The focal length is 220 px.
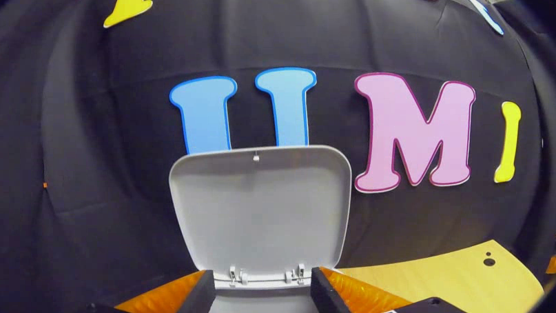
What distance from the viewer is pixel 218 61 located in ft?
1.51

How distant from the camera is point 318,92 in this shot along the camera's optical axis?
1.500 ft

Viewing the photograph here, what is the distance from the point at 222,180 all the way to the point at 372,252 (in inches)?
22.69

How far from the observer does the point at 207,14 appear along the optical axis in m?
0.43

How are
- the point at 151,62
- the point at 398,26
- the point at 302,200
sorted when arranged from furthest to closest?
the point at 151,62
the point at 398,26
the point at 302,200

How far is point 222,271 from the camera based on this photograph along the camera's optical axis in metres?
0.26

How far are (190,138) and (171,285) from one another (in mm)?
449

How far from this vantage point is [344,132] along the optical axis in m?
0.47

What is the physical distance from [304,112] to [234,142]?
0.572 feet

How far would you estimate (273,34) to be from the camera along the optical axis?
43.8 cm

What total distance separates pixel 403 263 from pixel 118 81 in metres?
1.10

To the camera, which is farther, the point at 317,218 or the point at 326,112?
the point at 326,112

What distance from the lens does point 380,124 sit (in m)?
0.46

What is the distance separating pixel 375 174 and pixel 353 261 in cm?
33.8

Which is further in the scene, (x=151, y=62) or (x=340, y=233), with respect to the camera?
(x=151, y=62)

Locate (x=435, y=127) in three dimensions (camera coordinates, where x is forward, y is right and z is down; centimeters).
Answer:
(44.2, 38.9, -8.7)

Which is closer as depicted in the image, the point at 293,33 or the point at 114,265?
the point at 293,33

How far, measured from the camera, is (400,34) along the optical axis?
400 mm

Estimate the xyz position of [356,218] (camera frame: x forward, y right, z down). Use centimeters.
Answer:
(53.5, 21.0, 18.3)

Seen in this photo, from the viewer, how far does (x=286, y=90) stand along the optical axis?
45.9 cm

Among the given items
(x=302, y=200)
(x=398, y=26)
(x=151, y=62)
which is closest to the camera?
(x=302, y=200)

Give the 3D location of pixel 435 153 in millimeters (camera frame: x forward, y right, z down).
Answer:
(457, 399, -17)

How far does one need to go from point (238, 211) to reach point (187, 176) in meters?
0.07
